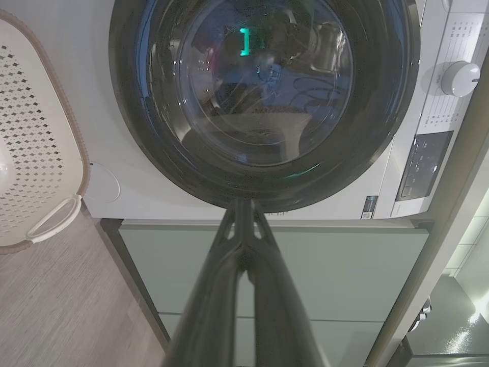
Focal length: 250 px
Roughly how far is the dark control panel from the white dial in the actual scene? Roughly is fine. The distance is about 176 millimeters.
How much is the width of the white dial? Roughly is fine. Looks like 56 millimeters.
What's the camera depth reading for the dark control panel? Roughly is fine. Roughly 501 millimeters.
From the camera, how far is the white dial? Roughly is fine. That's 395 millimeters.
